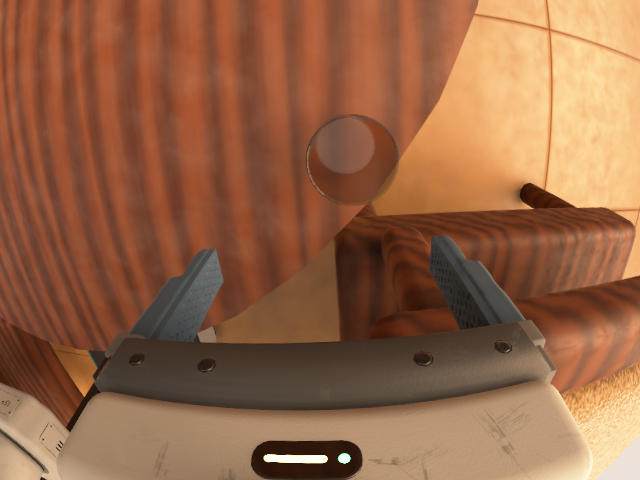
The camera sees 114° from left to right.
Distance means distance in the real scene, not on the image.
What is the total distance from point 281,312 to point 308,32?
910mm

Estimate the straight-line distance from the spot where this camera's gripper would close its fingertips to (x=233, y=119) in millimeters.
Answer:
229

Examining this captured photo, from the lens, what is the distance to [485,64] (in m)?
0.719

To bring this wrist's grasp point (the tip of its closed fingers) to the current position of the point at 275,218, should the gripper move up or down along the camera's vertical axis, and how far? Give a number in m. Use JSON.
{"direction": "up", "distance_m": 0.035}

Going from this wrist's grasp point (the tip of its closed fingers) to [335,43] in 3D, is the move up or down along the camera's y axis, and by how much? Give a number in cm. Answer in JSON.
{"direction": "up", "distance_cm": 21.0}

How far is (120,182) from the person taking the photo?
34.7 cm

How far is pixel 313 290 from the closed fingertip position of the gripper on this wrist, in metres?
0.870

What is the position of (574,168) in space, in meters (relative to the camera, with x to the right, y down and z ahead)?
(0.852, -0.239, 0.824)

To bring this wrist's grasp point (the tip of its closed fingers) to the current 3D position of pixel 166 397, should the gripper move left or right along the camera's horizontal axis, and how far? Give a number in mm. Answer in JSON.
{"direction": "left", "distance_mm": 36}

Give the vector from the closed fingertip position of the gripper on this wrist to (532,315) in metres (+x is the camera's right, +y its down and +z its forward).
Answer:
(0.172, 0.052, 0.055)

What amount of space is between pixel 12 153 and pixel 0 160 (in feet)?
0.140

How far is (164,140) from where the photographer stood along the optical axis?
0.327m

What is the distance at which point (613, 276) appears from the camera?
0.512 m

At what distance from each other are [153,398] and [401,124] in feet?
1.075

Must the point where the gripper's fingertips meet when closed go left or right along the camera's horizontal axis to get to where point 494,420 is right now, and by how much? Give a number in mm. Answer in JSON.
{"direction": "right", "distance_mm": 31}

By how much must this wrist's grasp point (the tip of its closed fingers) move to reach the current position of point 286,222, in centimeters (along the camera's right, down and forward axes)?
(-4.0, -3.0, 20.4)

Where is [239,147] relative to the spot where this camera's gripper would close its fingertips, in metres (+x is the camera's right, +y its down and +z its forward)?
(-0.089, -0.110, 0.168)

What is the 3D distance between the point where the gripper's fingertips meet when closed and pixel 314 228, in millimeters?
208

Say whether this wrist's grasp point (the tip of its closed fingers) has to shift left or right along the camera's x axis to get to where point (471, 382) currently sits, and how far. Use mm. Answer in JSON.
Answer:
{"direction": "right", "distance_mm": 30}

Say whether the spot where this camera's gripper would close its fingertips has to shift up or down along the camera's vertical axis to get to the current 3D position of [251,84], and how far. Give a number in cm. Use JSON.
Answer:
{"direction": "up", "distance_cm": 17.2}
